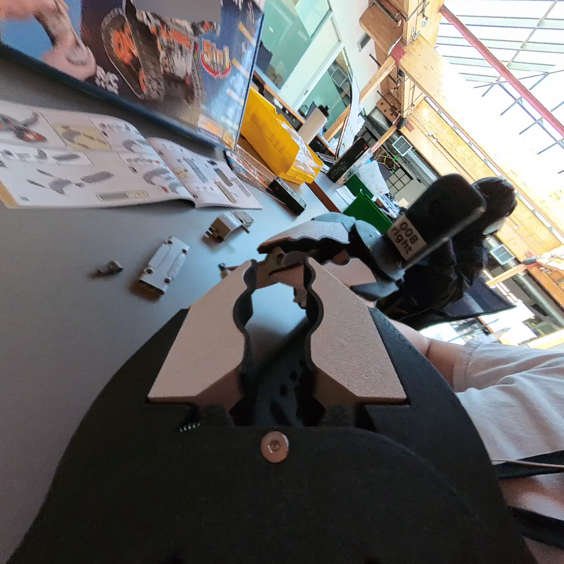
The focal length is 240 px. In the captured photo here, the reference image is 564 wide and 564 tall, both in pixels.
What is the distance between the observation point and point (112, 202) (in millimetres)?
225

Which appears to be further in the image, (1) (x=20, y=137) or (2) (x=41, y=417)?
(1) (x=20, y=137)

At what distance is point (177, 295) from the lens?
218 millimetres

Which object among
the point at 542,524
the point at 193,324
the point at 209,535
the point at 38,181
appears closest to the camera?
the point at 209,535

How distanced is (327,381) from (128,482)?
0.049 meters

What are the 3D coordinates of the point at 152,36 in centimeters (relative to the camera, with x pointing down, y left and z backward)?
(-31.0, 16.3, -29.9)

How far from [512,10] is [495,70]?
40.04 inches

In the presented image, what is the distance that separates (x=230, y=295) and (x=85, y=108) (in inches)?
14.00

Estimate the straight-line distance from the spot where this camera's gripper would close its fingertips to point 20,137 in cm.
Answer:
25.4

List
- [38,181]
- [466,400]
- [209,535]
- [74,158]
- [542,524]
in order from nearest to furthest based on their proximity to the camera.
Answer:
[209,535] < [542,524] < [38,181] < [74,158] < [466,400]

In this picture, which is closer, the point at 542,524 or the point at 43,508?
the point at 43,508

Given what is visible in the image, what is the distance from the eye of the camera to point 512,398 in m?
0.233

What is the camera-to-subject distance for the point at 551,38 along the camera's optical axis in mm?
4299

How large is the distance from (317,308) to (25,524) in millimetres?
152

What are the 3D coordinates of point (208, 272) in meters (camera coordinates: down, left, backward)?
(-0.011, 0.082, -0.265)

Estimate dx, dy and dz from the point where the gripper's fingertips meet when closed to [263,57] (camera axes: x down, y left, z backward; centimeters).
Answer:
(-257.3, 21.1, -257.0)

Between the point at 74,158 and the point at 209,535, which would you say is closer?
the point at 209,535

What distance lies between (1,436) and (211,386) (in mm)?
123

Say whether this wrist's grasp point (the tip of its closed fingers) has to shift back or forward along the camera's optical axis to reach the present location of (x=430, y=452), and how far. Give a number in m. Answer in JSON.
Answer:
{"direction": "back", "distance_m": 0.100}

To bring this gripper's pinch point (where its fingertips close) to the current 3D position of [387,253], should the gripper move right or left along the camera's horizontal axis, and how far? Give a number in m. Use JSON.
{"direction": "right", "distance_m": 0.108}

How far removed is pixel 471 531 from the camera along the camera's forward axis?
40 millimetres

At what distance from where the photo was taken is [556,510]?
6.04 inches

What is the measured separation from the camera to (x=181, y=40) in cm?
32.5

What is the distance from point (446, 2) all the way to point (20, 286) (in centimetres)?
845.2

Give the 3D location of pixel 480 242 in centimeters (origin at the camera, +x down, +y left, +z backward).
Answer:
(-16.6, -84.1, -100.3)

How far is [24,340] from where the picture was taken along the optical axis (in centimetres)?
13.2

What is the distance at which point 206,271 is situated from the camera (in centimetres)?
26.4
